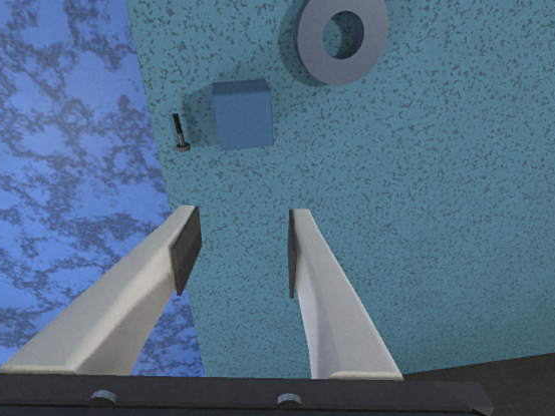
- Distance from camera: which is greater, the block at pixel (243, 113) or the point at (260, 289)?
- the point at (260, 289)
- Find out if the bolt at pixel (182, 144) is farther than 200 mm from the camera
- yes
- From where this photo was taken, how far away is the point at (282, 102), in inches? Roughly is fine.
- 11 in
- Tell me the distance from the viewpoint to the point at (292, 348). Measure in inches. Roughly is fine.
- 19 in
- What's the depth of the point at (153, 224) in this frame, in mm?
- 1286 mm
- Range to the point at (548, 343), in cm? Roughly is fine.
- 59 cm
